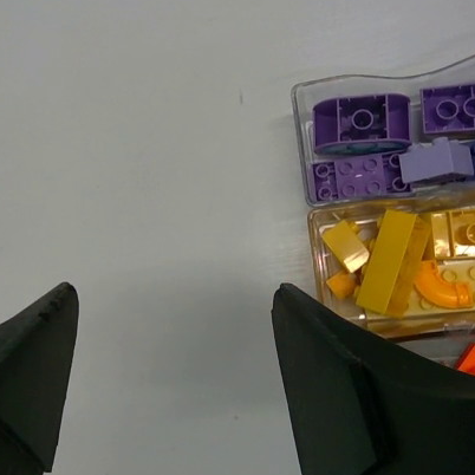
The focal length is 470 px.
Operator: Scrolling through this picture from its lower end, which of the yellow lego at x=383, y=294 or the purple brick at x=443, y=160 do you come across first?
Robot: the yellow lego
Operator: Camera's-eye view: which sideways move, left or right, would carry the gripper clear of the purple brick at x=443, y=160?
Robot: left
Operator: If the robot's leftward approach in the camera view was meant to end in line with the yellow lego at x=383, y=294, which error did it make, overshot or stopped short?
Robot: overshot
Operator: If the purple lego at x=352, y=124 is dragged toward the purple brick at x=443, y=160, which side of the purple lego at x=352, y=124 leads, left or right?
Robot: right
